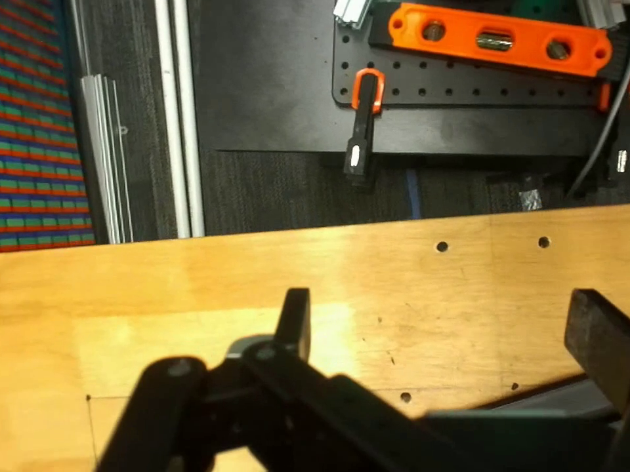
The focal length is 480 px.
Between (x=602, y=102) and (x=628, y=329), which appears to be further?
(x=602, y=102)

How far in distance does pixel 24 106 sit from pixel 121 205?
350 millimetres

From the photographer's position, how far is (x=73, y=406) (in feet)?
1.589

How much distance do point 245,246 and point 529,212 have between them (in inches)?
9.65

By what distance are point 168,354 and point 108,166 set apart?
1.120m

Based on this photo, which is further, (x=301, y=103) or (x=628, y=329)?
(x=301, y=103)

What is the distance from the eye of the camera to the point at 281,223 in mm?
1372

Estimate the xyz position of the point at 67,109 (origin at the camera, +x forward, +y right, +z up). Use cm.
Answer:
(137.7, -67.4, 34.7)

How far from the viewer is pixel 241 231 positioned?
1.401 meters

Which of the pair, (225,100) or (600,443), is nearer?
(600,443)

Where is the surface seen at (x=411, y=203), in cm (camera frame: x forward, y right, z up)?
(128.2, 26.0, 8.7)

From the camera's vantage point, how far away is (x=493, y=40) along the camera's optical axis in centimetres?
43.7

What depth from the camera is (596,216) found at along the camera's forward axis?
37.0 cm

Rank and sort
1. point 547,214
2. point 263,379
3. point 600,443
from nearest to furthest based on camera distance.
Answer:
point 600,443 → point 263,379 → point 547,214

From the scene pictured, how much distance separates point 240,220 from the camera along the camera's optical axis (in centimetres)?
140.1

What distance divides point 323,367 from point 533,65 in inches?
13.22

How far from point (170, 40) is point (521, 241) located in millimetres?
1325

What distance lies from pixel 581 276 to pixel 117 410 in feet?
1.428

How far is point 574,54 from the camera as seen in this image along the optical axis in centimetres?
42.0

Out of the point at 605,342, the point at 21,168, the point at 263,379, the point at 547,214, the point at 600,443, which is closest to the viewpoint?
the point at 600,443

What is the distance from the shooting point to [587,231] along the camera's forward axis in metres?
0.372

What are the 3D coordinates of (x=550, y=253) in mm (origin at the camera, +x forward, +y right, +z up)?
(379, 192, -14)

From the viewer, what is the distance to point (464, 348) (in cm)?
39.7
